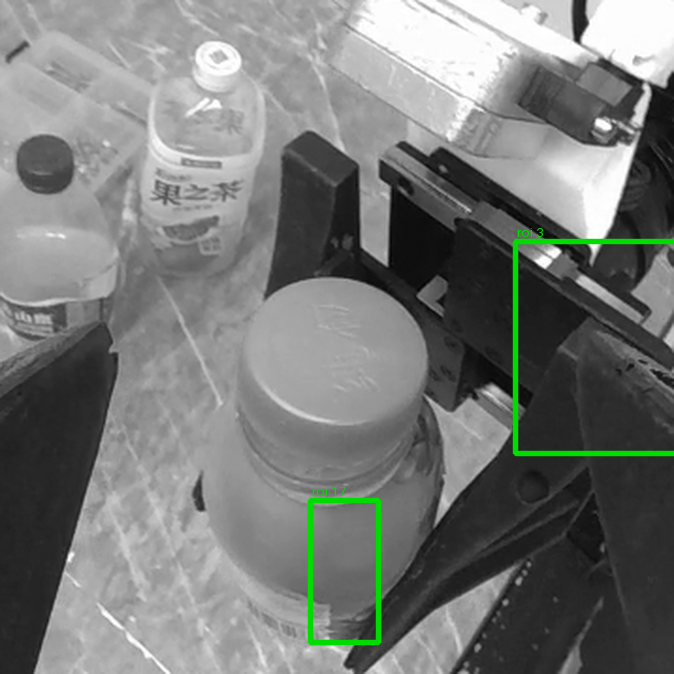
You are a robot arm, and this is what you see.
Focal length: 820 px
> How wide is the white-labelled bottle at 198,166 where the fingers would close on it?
79mm
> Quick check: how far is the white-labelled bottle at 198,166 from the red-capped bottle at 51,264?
Roughly 116mm.
